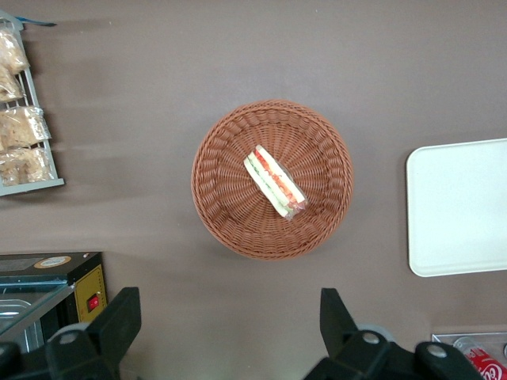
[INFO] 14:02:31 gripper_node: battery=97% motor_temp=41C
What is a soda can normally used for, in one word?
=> Drinking
The basket seen at [215, 207], left or right of the fingertips, and how much in meters? Just the number. Use signs: + is left.
=> 0.063
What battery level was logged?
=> 97%
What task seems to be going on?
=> A robot seems to be moving packaged food between a rack, a basket and a tray.
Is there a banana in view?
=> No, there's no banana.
What's the distance from my viewpoint to the basket seen at [215, 207] in meters? Just the number.
=> 0.602
